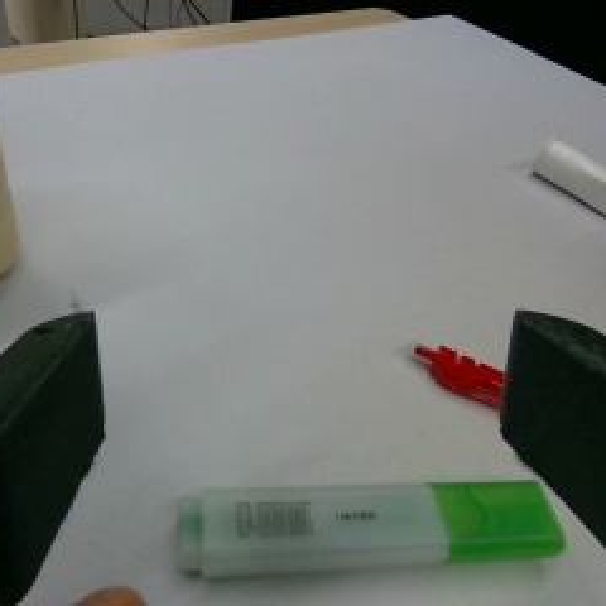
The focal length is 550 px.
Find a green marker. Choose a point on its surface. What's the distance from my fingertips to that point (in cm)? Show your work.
Where the fingertips would meet: at (306, 339), depth ≈ 11.4 cm
Green marker: at (253, 531), depth ≈ 16.4 cm
Ahead = object depth − fingertip depth = 16.4 − 11.4 = 5.0 cm
Right of the fingertips ≈ -1.1 cm
Down from the fingertips ≈ 6.1 cm
Distance = √(ahead² + right² + down²) = √(5.0² + (-1.1)² + 6.1²) = 8.0 cm
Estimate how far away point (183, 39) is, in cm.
52.7
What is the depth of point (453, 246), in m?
0.304
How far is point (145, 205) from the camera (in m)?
0.294
